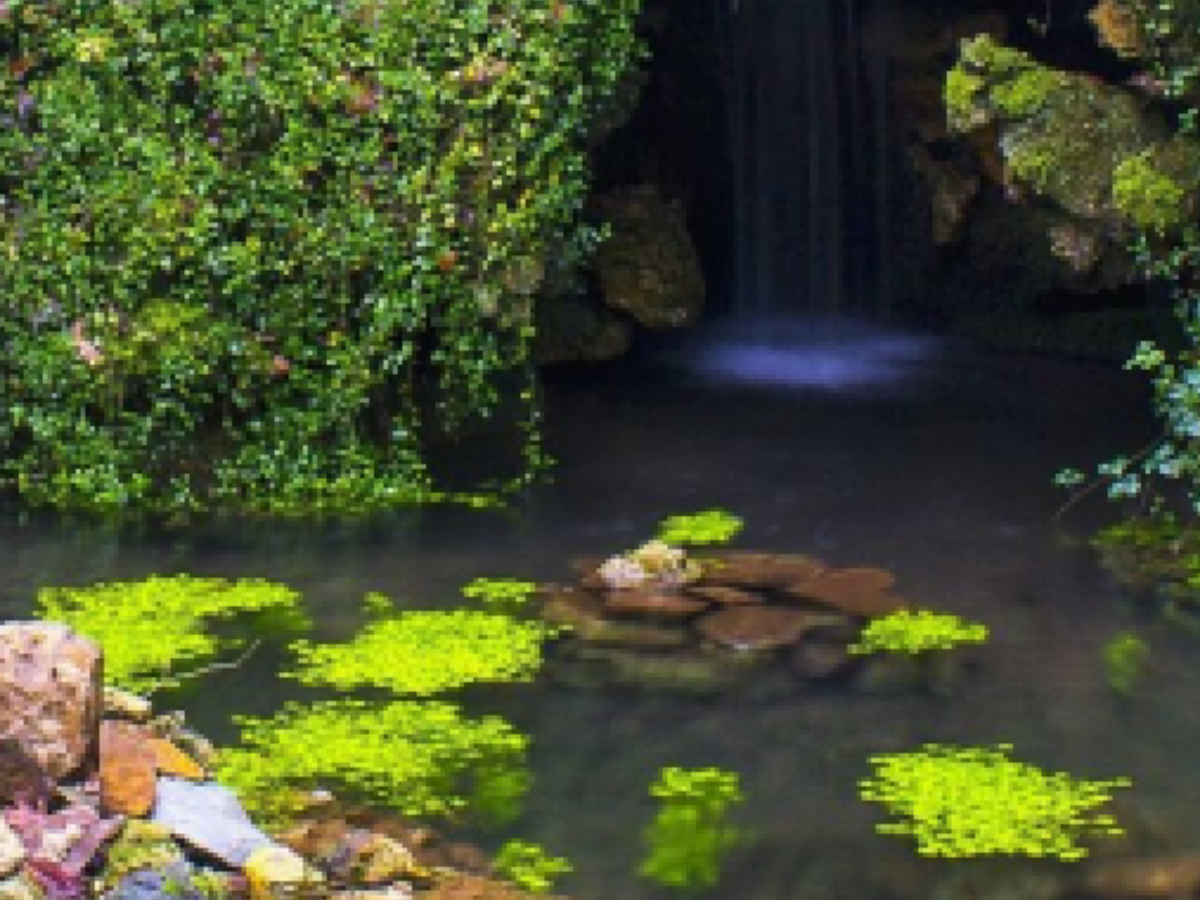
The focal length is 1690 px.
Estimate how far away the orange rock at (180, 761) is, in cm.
595.7
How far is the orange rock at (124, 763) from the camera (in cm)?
559.4
